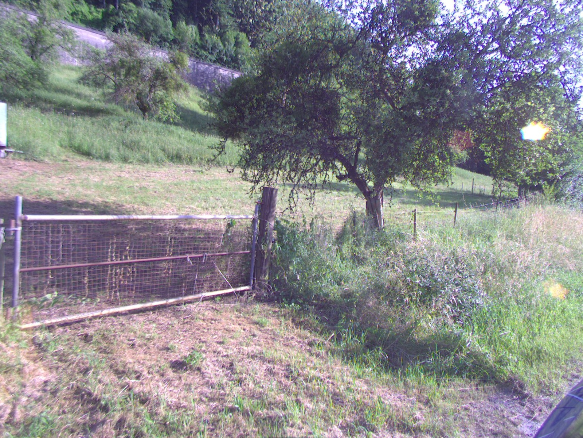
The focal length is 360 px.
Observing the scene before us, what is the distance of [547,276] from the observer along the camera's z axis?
22.7ft

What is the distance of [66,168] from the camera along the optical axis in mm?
17875

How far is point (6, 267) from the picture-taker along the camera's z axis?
559cm

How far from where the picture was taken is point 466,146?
8.27 metres

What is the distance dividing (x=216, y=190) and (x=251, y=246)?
1284cm

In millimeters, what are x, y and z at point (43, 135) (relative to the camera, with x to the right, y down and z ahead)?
(-15150, -4882, 21966)

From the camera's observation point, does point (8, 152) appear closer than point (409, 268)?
No

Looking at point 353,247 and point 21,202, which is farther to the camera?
point 21,202

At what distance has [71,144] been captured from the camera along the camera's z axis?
22.6 meters

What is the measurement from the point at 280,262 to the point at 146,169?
1744 centimetres

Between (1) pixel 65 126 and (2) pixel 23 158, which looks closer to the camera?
(2) pixel 23 158

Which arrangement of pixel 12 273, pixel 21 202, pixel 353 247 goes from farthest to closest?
pixel 21 202, pixel 353 247, pixel 12 273

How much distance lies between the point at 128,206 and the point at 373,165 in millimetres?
8812

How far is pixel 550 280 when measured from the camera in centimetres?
696

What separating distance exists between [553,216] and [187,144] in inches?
927

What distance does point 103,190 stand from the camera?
13806 millimetres

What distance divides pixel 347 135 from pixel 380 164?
97cm

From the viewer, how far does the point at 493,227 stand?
40.3ft

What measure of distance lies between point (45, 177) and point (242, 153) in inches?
449

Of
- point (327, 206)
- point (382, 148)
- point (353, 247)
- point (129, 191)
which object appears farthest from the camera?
point (327, 206)

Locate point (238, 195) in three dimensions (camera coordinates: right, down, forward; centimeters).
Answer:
(-254, -107, 1717)

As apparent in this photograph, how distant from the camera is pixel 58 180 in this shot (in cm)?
1479

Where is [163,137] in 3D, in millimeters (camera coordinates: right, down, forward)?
(-9568, -5825, 26914)
